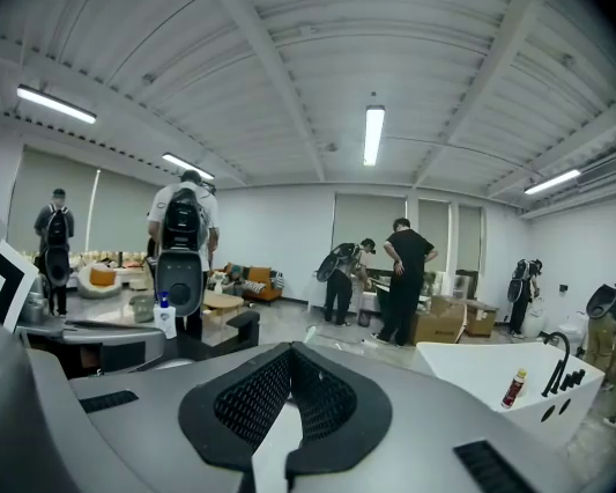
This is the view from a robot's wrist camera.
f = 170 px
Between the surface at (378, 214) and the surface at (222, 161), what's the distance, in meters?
Around 3.407 m, point to point.

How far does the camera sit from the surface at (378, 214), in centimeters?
It's about 363.9 cm away.

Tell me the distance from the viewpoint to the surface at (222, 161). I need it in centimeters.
It's about 309.4 cm away.

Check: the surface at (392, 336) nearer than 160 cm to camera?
no

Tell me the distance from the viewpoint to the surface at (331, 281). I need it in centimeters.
That's 263.5 cm.

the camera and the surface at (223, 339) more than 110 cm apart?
yes

